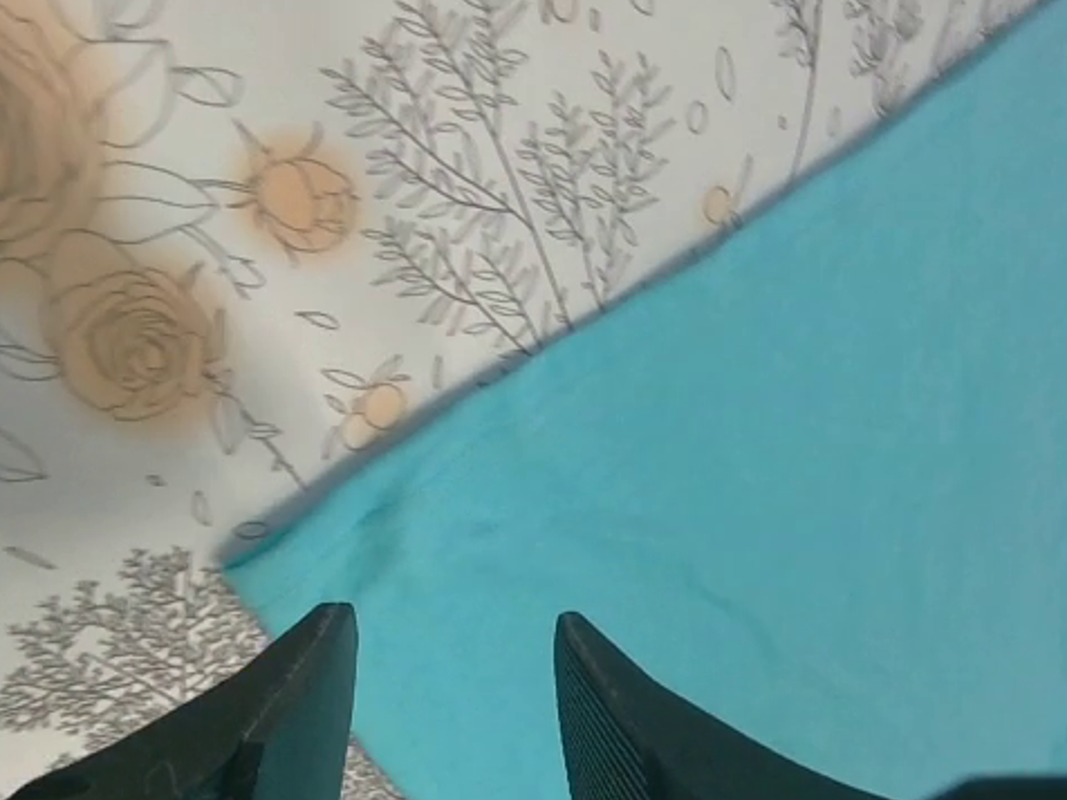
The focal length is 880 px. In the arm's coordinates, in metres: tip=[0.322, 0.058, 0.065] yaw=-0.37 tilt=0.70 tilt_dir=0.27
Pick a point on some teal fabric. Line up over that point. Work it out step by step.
Teal fabric: at (859, 476)
Going straight down, the gripper lands at: (314, 514)
Gap right in the picture ≈ 0.196 m
Gap up in the picture ≈ -0.037 m (measured parallel to the ground, though from here the point appears above the landing spot)
Picture right, in the arm's axes = (cos(yaw), sin(yaw)) = (cos(-0.37), sin(-0.37)) = (0.932, -0.362)
Picture up, in the arm's axes = (-sin(yaw), cos(yaw)) = (0.362, 0.932)
Move = gap right * picture right + gap up * picture up = 0.196 * (0.932, -0.362) + (-0.037) * (0.362, 0.932) = (0.169, -0.105) m
New position = tip + move = (0.322, 0.058) + (0.169, -0.105) = (0.491, -0.047) m
Distance to move = sqrt(0.169^2 + (-0.105)^2) = 0.199 m
Already lined up (within 0.02 m)? 0.199 >= 0.02, so no
